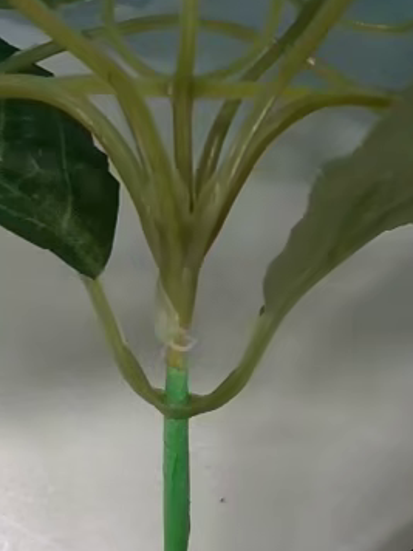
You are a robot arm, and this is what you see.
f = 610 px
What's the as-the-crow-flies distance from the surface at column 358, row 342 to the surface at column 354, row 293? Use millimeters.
10 mm

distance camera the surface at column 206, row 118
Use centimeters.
11 cm

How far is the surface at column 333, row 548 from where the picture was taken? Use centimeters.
12 cm

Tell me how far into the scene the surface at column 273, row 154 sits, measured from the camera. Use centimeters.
12 cm

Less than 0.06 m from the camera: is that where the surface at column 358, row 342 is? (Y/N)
N

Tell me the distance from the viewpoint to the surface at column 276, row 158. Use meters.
0.12 m

